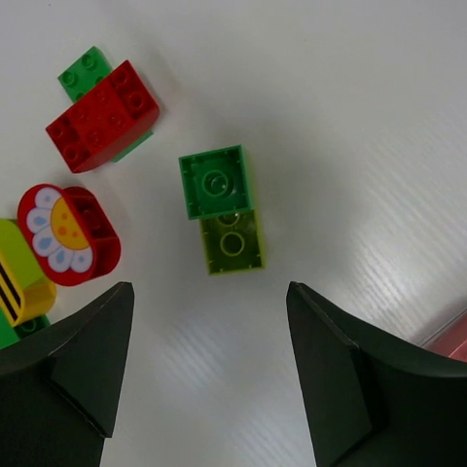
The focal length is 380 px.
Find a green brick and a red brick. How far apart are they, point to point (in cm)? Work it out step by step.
Green brick: pixel (216, 180), depth ≈ 19.0 cm
Red brick: pixel (101, 117), depth ≈ 21.2 cm
Difference across the image ≈ 7.4 cm
Depth difference = 21.2 - 19.0 = 2.2 cm
Straight-line distance = sqrt(difference across the image^2 + depth difference^2) = sqrt(7.4^2 + 2.2^2) = 7.7 cm
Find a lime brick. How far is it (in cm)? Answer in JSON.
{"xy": [232, 241], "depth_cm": 20.7}
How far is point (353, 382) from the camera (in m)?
0.08
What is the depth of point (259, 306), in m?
0.23
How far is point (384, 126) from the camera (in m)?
0.21
